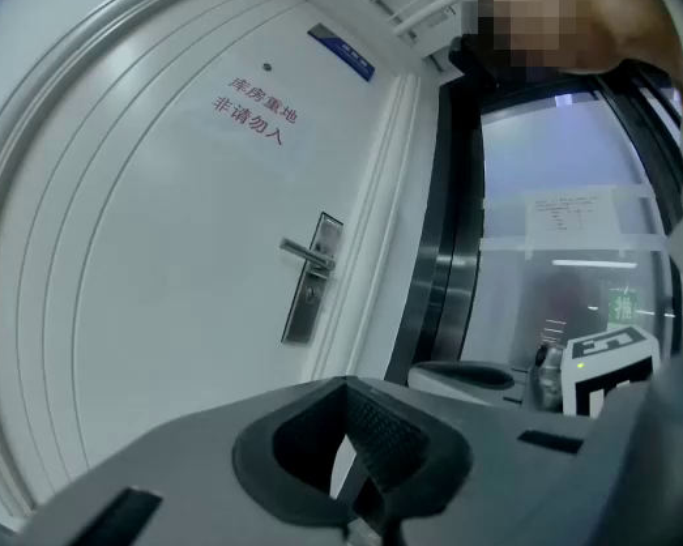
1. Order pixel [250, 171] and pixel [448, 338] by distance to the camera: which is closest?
pixel [250, 171]
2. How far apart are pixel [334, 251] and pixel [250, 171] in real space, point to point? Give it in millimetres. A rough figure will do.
273
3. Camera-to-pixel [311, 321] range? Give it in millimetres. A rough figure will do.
470
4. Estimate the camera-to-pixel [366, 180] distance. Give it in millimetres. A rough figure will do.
546
